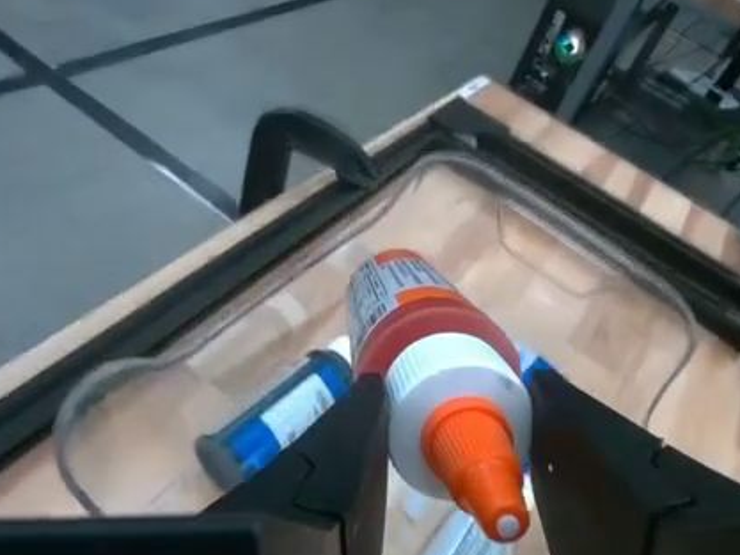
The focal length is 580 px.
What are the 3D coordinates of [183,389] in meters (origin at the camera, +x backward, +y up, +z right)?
(-0.309, -0.059, -0.098)

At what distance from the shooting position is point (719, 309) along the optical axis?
18.07 inches

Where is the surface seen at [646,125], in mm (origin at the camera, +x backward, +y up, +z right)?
(-2256, 616, 1119)

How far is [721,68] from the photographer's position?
211.9cm

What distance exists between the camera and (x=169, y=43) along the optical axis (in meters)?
2.258

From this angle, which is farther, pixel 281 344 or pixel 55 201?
pixel 55 201

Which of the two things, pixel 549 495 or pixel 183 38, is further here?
pixel 183 38

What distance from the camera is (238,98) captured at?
83.44 inches

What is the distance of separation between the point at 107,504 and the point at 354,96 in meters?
2.249

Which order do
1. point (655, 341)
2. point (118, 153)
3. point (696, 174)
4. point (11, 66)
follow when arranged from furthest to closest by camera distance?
point (696, 174) > point (11, 66) > point (118, 153) > point (655, 341)

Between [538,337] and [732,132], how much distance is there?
2.162 m

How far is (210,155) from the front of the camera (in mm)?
1855

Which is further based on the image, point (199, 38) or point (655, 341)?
point (199, 38)

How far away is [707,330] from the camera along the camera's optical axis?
0.461 m

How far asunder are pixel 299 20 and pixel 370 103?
0.680 m

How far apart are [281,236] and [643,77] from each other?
7.575ft

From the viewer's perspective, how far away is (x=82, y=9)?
2.251 m

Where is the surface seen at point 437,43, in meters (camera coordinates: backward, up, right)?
(-2.949, 1.195, 0.350)

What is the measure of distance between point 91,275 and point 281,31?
63.40 inches

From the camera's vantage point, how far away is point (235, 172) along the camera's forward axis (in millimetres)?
1830

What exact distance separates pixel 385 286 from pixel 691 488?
8.8 centimetres

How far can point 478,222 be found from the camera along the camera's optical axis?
0.477 metres

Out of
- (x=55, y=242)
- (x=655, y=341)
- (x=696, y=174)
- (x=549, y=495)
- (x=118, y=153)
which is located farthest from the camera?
(x=696, y=174)
